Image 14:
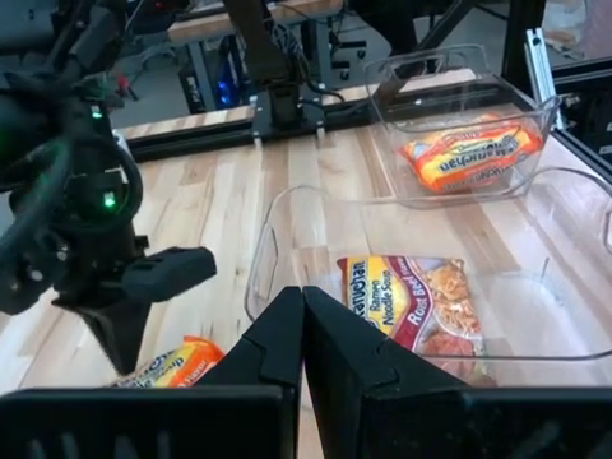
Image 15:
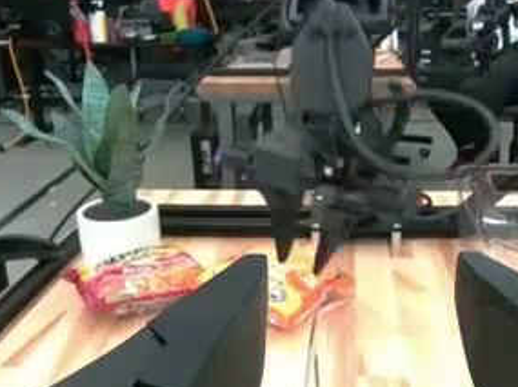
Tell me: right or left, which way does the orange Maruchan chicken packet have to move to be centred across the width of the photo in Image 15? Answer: right
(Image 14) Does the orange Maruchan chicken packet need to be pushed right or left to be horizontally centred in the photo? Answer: left
